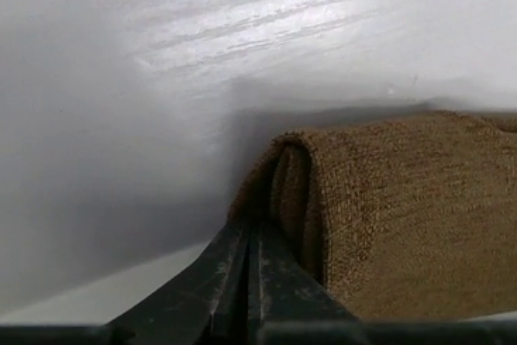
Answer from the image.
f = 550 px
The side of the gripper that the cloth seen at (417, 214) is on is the right.
